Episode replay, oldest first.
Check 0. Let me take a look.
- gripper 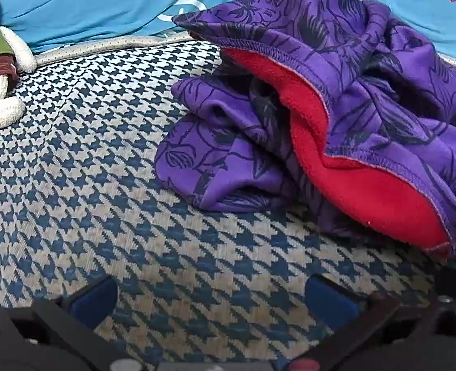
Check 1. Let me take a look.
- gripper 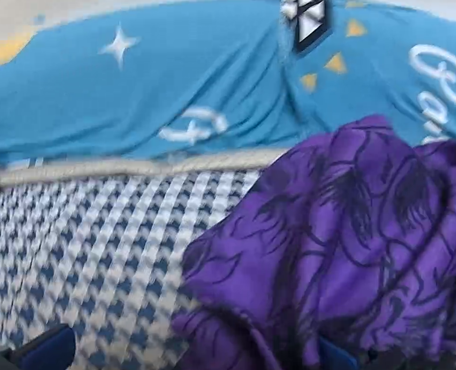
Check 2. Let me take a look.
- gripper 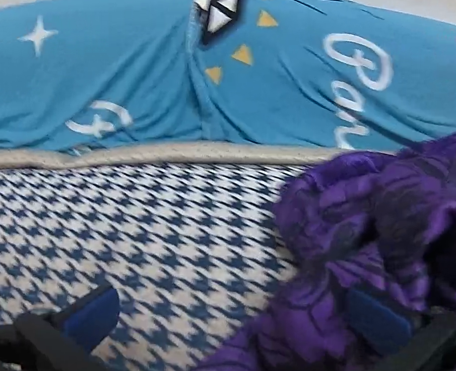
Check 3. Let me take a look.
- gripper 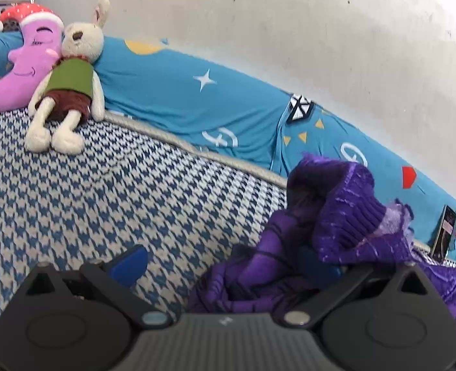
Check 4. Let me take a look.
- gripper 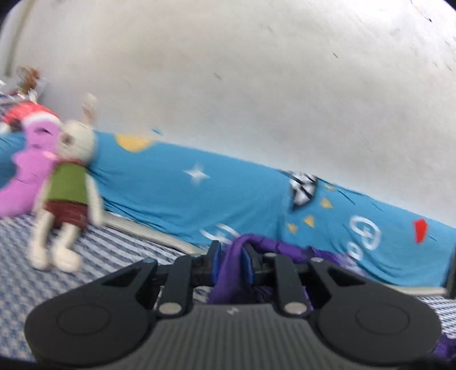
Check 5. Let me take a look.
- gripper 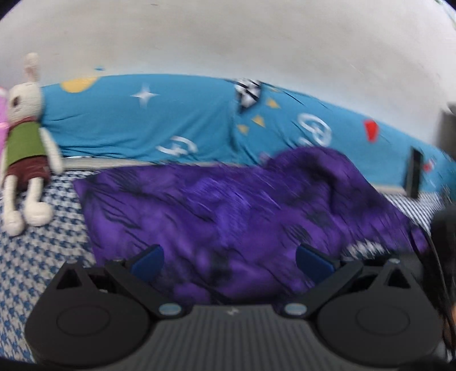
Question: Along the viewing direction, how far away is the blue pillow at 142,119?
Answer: Approx. 37.1 cm.

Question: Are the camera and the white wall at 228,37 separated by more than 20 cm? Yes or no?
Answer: Yes.

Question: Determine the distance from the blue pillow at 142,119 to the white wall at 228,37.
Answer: Approx. 26.7 cm.

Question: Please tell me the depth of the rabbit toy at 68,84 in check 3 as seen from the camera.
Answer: Approx. 35.0 cm.

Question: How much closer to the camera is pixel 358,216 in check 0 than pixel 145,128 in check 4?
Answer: 36.2 cm.

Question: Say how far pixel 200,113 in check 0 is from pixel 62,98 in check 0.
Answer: Approx. 22.8 cm.

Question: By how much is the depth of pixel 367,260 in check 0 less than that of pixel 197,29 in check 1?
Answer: 15.9 cm.

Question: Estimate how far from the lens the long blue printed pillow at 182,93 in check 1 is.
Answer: Approx. 36.5 cm.

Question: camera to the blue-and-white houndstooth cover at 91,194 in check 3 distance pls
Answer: Approx. 26.8 cm.

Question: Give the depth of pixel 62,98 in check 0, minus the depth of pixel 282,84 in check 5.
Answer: -13.1 cm.

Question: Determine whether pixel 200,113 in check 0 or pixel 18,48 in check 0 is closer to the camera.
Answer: Pixel 200,113 in check 0.

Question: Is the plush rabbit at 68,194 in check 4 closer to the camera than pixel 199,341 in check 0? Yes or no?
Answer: No.

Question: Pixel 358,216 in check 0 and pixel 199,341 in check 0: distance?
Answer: Approx. 11.3 cm.

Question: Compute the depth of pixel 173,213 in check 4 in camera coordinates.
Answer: Approx. 41.2 cm.

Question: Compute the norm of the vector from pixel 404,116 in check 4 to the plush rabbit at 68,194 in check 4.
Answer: Approx. 76.5 cm.

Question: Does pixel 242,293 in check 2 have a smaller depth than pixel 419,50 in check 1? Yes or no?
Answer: Yes.

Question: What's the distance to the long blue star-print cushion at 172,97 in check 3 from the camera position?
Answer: Approx. 46.8 cm.

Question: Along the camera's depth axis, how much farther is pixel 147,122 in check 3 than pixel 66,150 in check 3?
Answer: Approx. 16.4 cm.

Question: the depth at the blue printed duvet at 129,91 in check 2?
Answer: Approx. 37.9 cm.

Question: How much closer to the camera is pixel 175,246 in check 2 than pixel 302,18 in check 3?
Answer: 16.8 cm.

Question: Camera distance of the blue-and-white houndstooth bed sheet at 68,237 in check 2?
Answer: Approx. 28.5 cm.

